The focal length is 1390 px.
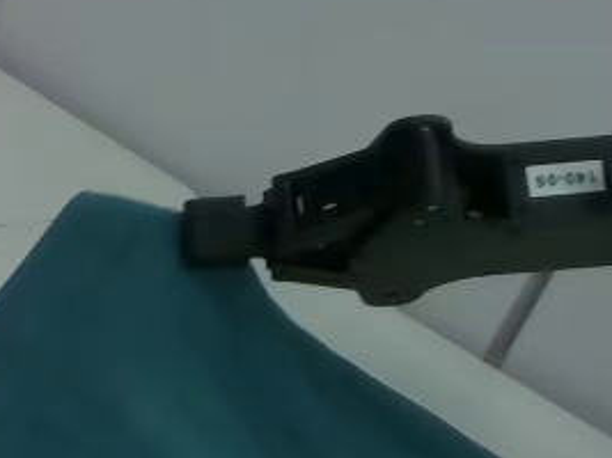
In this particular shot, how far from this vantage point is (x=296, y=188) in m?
0.441

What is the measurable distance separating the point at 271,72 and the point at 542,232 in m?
0.426

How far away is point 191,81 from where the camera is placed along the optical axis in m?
0.843

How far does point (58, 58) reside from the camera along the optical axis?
0.883 meters

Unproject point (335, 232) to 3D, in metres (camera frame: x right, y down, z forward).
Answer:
(0.009, 0.001, 0.432)

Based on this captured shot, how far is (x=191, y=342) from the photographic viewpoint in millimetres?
454

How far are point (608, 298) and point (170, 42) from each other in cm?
29.7

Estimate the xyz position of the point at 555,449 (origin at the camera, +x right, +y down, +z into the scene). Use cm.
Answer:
(12.3, 11.0, 69.9)

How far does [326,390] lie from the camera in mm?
473

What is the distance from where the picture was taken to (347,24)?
2.603 ft

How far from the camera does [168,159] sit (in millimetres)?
856

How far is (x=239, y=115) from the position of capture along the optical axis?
2.728 ft

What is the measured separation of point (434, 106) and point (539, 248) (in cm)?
36.6

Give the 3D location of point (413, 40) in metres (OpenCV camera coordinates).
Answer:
(0.057, -0.102, 0.777)

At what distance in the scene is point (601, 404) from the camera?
764mm
